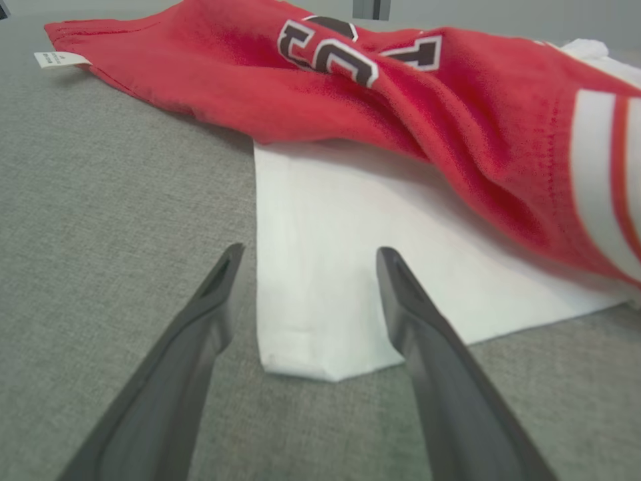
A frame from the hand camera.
The z-distance from the camera to the spot at pixel (627, 172) is 0.079 m.
Seen from the camera, of the spot at pixel (542, 441) and the spot at pixel (468, 99) the further one is the spot at pixel (468, 99).
The distance between the camera and the garment at (424, 107) comes out to 0.119 m.
